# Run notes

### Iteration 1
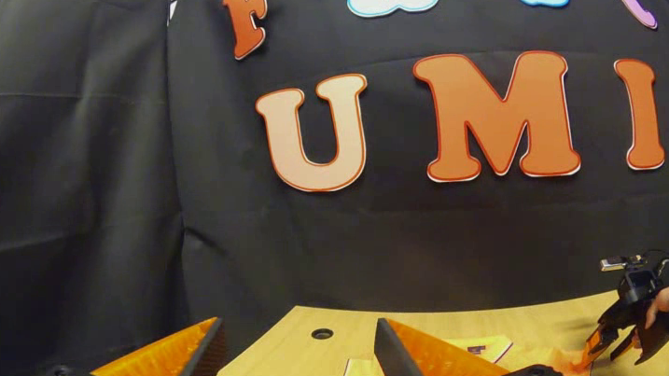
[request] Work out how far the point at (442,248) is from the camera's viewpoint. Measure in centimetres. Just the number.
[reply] 70.5
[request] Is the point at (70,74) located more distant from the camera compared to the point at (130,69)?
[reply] Nope
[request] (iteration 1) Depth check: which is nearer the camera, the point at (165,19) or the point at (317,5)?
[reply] point at (317,5)

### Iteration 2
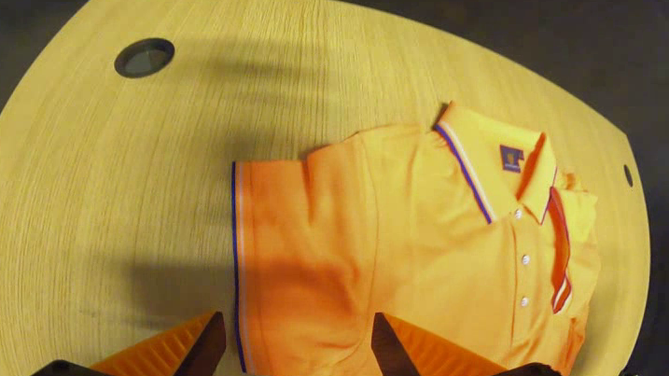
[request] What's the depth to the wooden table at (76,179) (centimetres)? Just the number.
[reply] 16.0

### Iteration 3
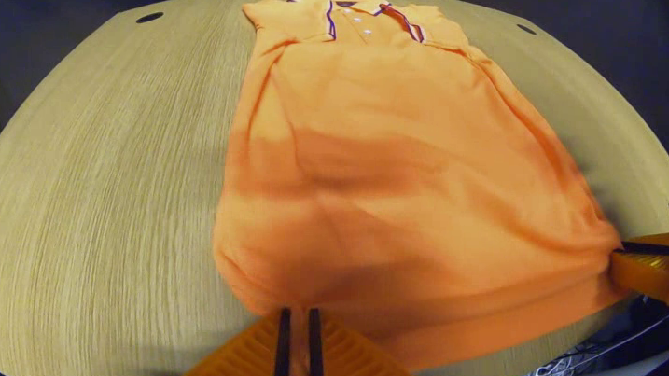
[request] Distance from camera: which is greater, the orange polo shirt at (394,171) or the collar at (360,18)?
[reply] collar
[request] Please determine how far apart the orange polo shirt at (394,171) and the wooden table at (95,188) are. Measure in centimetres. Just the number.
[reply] 22.4
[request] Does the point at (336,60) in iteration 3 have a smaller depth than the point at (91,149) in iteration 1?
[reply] Yep
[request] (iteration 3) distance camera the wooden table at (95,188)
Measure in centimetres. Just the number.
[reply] 17.7
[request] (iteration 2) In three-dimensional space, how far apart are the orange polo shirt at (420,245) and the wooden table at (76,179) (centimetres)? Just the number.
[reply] 26.5
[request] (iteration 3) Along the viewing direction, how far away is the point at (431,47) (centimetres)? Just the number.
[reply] 33.0
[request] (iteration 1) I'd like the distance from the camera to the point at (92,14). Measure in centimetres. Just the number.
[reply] 56.3
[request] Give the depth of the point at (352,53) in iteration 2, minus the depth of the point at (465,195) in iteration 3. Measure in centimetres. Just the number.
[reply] 8.5
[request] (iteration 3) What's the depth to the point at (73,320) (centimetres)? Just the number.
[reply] 11.6
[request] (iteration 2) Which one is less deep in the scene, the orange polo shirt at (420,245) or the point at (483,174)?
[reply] orange polo shirt at (420,245)
